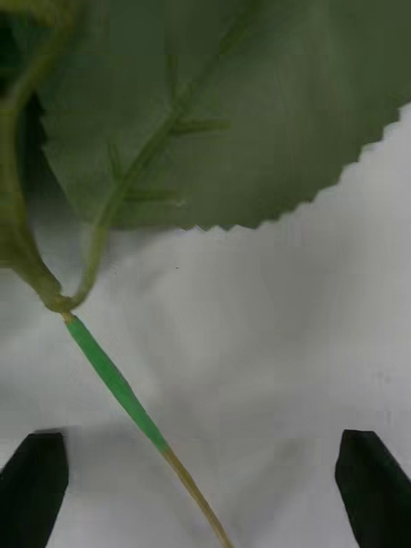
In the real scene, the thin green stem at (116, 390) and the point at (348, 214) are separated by 8.7 centimetres, point to point.
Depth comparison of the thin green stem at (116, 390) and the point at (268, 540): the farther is the point at (268, 540).
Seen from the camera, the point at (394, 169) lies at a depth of 9.7 centimetres.
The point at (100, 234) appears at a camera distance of 8.9 centimetres.
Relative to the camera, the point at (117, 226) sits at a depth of 8.9 centimetres.
